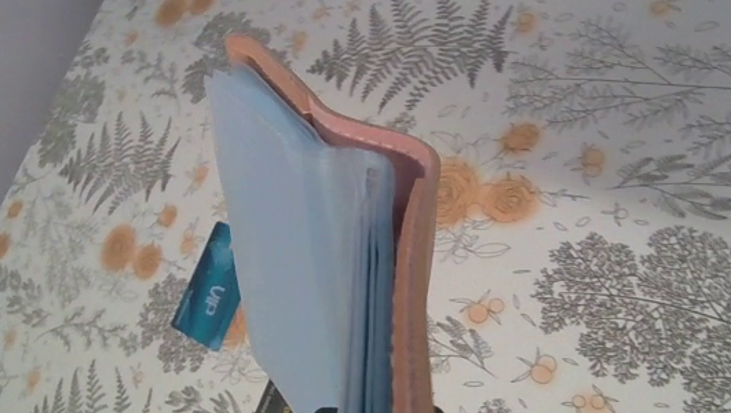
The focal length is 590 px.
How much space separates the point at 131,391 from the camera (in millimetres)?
433

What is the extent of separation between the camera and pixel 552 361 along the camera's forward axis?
0.300 metres

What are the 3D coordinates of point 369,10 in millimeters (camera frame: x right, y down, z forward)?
(3, -147, 450)

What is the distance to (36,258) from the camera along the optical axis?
21.52 inches

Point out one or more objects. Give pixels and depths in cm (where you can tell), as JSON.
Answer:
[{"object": "blue card", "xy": [208, 285], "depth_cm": 43.2}, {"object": "holder", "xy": [402, 292]}]

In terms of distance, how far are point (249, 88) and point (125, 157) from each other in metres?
0.439

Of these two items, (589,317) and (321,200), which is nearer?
(321,200)

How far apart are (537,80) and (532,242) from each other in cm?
10.3

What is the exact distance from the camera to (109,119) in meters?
0.564

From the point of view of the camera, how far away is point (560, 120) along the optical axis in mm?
345

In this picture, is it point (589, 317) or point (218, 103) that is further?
point (589, 317)

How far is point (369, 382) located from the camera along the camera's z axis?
0.249 ft

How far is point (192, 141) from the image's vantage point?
0.496 meters

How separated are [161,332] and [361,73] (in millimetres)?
241

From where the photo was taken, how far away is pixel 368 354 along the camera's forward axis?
0.259 feet

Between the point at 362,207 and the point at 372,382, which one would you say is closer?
the point at 372,382

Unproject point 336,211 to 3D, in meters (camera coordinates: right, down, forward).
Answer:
(-0.005, 0.001, 0.106)

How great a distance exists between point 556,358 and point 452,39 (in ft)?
0.723
